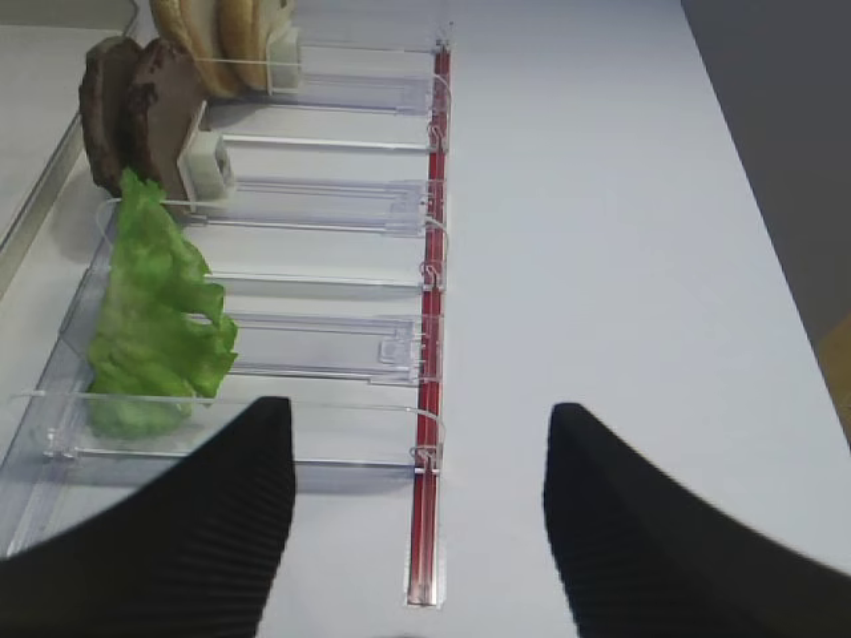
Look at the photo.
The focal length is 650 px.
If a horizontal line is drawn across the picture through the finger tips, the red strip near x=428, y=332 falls above it.
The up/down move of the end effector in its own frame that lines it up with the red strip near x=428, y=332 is 7.6 centimeters down.
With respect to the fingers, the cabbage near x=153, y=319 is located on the left.
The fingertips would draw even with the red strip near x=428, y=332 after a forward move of 21.0 centimeters.
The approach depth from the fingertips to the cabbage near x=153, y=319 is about 14.6 centimeters.
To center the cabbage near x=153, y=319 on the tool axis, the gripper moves 11.4 centimeters left and 4.0 centimeters down.
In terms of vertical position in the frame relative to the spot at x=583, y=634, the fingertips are further up.
